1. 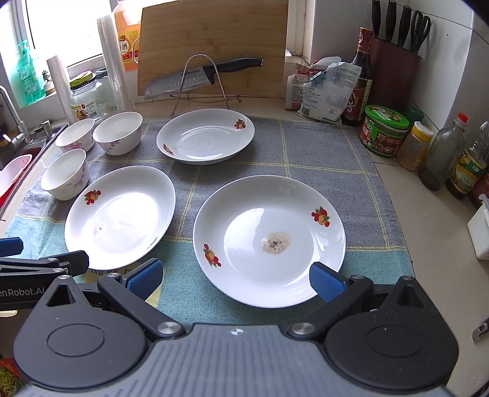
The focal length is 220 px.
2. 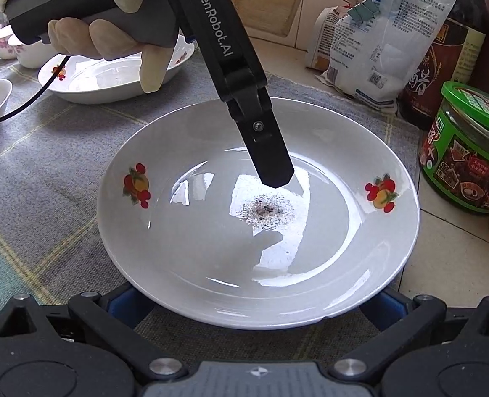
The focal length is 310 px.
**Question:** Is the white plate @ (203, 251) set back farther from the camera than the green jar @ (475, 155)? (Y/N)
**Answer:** N

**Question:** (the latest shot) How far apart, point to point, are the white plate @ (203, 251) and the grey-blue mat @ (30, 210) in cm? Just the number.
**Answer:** 13.8

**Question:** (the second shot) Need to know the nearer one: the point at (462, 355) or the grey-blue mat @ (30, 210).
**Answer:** point at (462, 355)

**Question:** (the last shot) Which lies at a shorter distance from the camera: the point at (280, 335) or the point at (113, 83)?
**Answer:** point at (280, 335)

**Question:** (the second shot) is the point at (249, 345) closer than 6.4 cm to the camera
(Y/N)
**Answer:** N

